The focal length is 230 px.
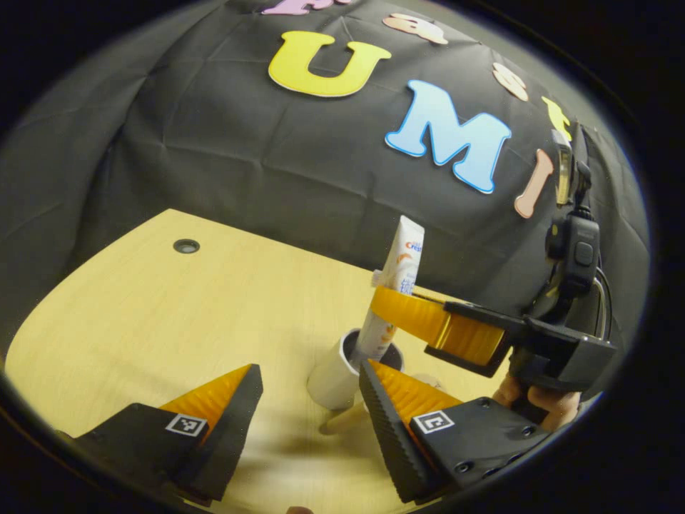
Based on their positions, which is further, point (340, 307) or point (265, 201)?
point (265, 201)

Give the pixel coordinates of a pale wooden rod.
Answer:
(344, 421)

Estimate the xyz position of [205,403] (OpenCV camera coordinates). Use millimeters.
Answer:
(-62, 82, 72)

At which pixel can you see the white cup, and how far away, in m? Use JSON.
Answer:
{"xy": [332, 378], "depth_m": 0.207}

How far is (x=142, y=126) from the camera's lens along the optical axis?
393 millimetres

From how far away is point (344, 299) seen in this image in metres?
0.451

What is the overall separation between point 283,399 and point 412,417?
212 millimetres

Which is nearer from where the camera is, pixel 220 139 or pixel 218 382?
pixel 218 382

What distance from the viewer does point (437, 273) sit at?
0.749m

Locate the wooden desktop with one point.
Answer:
(147, 321)

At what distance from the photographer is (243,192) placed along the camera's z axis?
568 millimetres

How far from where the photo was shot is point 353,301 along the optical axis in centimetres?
45.6

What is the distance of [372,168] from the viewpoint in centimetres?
57.9

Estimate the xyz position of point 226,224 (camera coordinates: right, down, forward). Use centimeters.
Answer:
(-33.9, -11.2, 59.9)

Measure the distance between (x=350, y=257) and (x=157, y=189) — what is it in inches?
26.84

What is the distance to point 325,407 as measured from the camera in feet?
0.744

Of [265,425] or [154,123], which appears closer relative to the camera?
[265,425]

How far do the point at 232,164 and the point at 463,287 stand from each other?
0.922 metres

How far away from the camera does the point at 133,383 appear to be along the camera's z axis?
128mm

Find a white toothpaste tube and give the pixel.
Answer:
[398, 275]

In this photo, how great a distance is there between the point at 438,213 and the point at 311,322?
537mm
